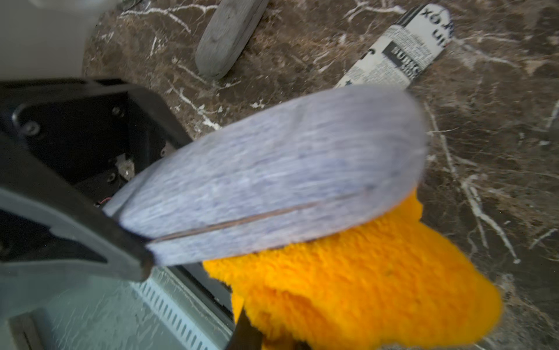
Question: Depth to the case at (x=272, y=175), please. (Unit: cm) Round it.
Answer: Approx. 5cm

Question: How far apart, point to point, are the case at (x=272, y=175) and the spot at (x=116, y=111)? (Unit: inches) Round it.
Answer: Approx. 5in

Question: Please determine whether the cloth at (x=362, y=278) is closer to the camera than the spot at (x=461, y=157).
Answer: Yes

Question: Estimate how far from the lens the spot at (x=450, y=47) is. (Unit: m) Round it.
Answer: Approx. 0.23m

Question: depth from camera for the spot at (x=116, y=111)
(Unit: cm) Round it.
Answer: Approx. 12cm

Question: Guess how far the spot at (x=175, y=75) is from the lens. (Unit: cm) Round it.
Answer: Approx. 37cm

